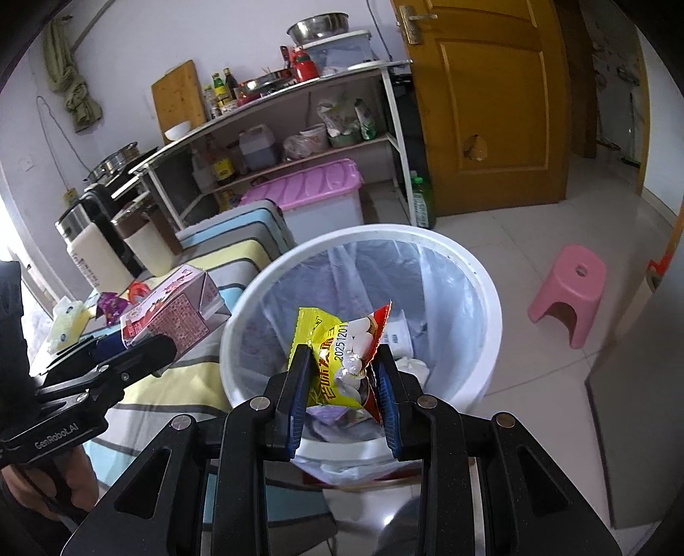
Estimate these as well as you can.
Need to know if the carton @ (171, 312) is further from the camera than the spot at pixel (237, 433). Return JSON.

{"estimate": true}

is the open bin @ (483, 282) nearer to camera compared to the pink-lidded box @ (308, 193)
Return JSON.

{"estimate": true}

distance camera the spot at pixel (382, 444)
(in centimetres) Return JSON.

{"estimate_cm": 13.0}

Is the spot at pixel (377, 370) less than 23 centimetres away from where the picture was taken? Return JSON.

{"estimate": true}

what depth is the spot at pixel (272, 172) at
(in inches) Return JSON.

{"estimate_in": 50.0}

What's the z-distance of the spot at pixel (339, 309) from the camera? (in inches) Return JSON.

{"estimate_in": 13.3}

